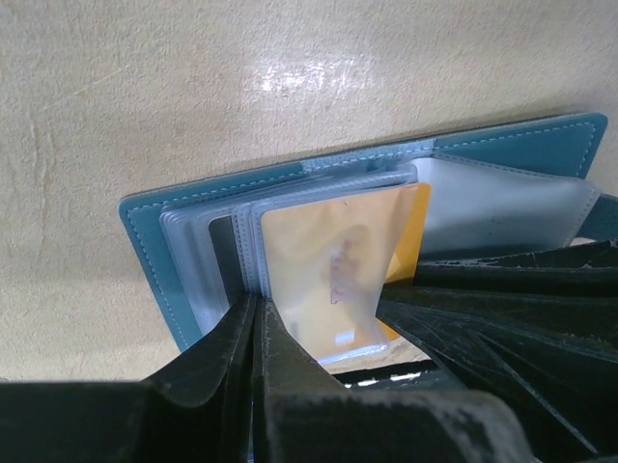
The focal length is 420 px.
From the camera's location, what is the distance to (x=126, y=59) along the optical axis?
0.323 feet

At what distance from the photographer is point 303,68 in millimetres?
112

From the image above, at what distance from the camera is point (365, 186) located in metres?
0.13

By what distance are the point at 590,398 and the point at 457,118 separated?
8.9cm

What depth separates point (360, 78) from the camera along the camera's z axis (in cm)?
11.9

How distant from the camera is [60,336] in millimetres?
151

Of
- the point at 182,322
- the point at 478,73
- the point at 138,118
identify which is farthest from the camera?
the point at 182,322

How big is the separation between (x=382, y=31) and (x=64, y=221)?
10.7 centimetres

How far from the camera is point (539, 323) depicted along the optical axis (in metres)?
0.12

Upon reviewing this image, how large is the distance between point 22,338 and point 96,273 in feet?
0.14

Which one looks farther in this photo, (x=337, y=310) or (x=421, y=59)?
(x=337, y=310)

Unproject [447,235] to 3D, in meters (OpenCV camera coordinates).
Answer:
(0.051, 0.002, 0.157)

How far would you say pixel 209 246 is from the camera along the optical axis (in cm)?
13.2

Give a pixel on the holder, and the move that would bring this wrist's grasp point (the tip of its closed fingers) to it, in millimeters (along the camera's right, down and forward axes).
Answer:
(146, 231), offset (-33, -25, -19)

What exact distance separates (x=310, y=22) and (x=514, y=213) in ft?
0.34

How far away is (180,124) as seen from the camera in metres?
0.11

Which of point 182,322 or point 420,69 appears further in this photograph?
point 182,322

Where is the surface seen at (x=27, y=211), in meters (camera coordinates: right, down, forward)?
(-0.083, -0.006, 0.116)
